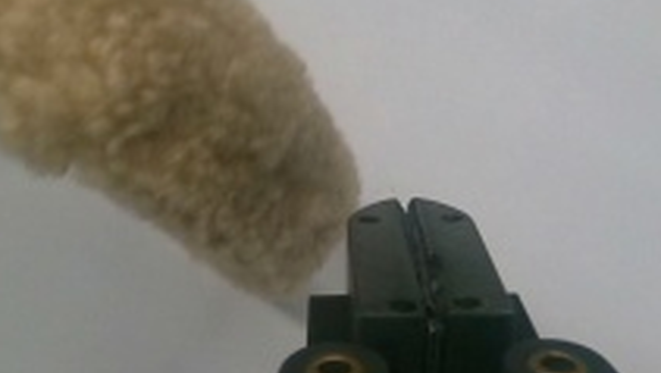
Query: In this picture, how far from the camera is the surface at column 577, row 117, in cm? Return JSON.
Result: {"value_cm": 20.8}
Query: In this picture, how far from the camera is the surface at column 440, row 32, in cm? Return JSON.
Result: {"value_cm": 22.6}
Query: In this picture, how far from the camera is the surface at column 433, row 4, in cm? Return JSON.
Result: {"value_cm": 23.3}
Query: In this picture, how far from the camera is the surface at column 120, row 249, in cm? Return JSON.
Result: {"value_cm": 17.7}
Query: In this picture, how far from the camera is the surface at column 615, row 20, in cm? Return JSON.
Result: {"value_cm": 23.3}
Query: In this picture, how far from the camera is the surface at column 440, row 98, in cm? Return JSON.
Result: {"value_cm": 21.0}
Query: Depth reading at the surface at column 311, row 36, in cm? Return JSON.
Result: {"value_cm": 22.2}
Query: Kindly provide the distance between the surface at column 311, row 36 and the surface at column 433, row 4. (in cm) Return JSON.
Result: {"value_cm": 4.5}
